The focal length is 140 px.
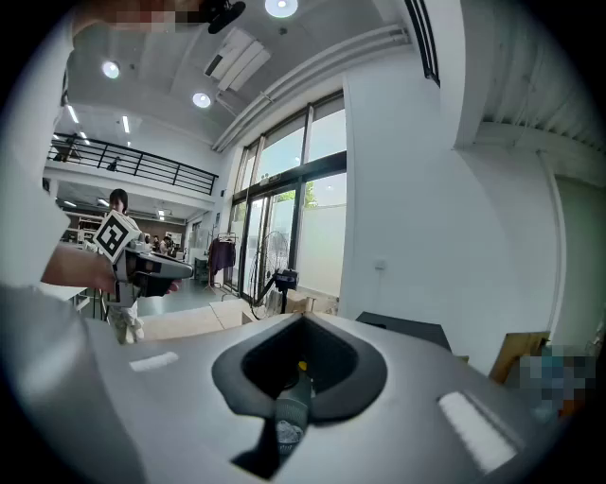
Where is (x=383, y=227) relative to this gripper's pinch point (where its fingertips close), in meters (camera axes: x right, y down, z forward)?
(0.728, -0.198, 1.065)

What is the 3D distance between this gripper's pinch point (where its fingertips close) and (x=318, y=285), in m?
1.820

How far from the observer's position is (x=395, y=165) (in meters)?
1.111

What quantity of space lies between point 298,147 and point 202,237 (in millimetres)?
3818

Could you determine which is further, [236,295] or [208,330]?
[236,295]

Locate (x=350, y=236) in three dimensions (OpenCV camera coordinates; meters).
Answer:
(0.472, -0.066, 1.370)

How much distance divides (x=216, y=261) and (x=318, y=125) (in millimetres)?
3462

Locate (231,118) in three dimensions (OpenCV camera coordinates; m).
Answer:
(-2.156, -3.769, 3.203)

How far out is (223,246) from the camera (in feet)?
9.775

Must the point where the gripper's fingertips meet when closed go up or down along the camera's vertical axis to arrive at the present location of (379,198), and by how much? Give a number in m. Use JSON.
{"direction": "up", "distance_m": 0.471}

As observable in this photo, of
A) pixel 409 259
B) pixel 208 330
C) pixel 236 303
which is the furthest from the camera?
pixel 236 303

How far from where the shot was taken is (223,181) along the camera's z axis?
361.3 cm

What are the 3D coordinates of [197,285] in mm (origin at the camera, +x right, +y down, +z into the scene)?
(-2813, 1133, 3208)

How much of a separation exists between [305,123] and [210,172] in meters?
3.479

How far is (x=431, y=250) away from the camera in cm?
90.4

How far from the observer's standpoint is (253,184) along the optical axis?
10.122 ft

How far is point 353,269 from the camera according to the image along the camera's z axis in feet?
4.327

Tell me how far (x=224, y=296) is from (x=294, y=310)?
2.223 m

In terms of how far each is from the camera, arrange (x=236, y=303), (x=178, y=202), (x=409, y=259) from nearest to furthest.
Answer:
(x=409, y=259) → (x=236, y=303) → (x=178, y=202)

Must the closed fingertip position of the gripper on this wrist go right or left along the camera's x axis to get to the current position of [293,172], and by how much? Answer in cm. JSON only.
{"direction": "left", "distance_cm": 16.0}

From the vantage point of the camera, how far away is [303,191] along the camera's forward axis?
214.9 centimetres

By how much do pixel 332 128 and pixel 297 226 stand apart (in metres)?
1.703

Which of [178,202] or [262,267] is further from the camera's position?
[178,202]

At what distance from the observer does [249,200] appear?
3090 mm

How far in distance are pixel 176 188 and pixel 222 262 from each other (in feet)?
8.736

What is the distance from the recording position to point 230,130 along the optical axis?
3.142 m

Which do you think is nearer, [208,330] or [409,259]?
[409,259]
